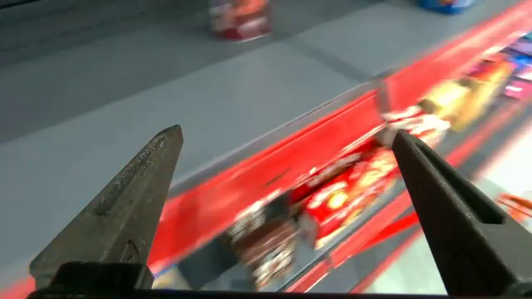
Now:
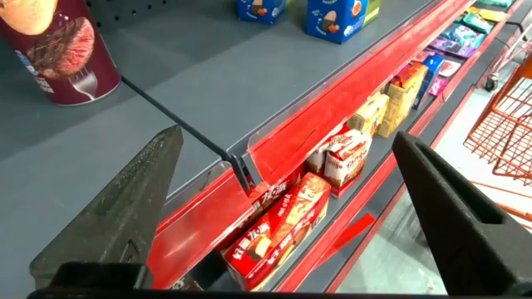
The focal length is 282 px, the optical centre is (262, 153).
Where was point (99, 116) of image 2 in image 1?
[263, 47]
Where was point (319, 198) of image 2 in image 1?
[392, 170]
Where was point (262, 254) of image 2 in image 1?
[336, 207]
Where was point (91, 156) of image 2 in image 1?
[267, 70]
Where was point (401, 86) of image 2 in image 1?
[485, 79]
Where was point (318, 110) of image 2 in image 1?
[441, 60]
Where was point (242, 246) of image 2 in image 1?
[317, 198]
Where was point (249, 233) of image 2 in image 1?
[325, 189]
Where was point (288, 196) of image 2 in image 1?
[363, 162]
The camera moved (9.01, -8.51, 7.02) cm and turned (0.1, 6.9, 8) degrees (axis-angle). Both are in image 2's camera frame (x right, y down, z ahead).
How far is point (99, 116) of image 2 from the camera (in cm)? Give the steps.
Match in image 1: (263, 47)
Lens distortion: small
Without the rotation = (263, 47) rotated by (-0.1, -6.9, -8) degrees = (214, 50)
Parallax in x = 214 − 99 = 115 px
Pixels from centre = 214 − 262 = -48 px
Depth = (focal length × move right − pixels from centre × move ahead) ÷ parallax = (282 × 9.01 − (-48) × 7.02) ÷ 115 = (2540.82 − (-336.96)) ÷ 115 = 2877.78 ÷ 115 = 25.0 cm
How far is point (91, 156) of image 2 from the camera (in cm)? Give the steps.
Match in image 1: (267, 70)
Lens distortion: small
Without the rotation = (267, 70) rotated by (-0.1, -6.9, -8) degrees = (221, 72)
Parallax in x = 221 − 91 = 130 px
Pixels from centre = 221 − 262 = -41 px
Depth = (focal length × move right − pixels from centre × move ahead) ÷ parallax = (282 × 9.01 − (-41) × 7.02) ÷ 130 = (2540.82 − (-287.82)) ÷ 130 = 2828.64 ÷ 130 = 21.8 cm
